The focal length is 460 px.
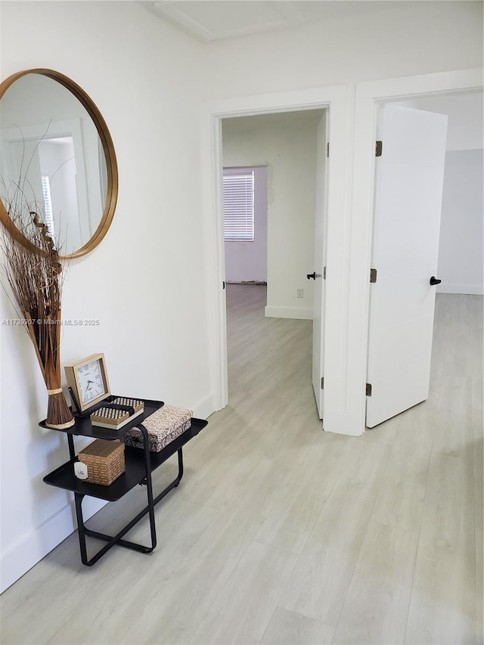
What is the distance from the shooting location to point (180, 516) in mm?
2182

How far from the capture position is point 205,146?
9.55 ft

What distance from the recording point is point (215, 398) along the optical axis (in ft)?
10.8

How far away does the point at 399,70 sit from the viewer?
2.41m

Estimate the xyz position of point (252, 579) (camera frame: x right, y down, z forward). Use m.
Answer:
(0.04, 1.01, 1.80)

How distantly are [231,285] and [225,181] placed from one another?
1926 millimetres

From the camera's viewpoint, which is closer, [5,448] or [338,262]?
[5,448]

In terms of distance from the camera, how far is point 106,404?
2.00 m

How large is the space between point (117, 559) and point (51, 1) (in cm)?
225

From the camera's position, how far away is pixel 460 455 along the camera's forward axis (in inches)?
105

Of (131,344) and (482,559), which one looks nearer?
(482,559)

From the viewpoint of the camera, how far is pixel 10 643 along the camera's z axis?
1.55m

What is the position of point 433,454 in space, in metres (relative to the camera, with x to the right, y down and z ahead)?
(1.12, 0.77, 2.68)

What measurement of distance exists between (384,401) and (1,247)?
241cm

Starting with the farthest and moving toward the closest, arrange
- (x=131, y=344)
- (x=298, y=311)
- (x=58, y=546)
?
(x=298, y=311)
(x=131, y=344)
(x=58, y=546)

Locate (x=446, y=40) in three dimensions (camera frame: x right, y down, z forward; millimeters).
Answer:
(1029, -1419, 2307)

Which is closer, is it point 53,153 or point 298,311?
point 53,153

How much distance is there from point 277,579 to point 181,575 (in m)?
0.38

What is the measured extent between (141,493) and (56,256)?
1313 mm

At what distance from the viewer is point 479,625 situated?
1.59 metres

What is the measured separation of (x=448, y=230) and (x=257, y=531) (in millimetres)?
6728

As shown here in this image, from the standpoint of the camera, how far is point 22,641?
1.55 metres

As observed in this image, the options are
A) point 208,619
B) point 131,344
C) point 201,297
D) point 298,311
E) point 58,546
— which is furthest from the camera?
point 298,311
